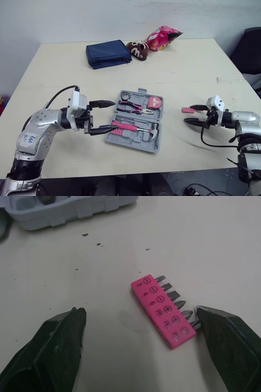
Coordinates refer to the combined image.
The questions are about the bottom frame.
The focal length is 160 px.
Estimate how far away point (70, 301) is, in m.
0.109
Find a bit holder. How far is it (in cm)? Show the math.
Pixel: (163, 312)
Edges: (140, 279), (184, 341)
Span in pixels = √((184 - 140)² + (341 - 279)²) = 76 px
Physical span ≈ 4.6 cm
Depth = focal length · physical span / span in pixels = 160 · 4.6 / 76 = 9.7 cm
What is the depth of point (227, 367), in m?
0.069
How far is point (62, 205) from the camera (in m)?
0.125
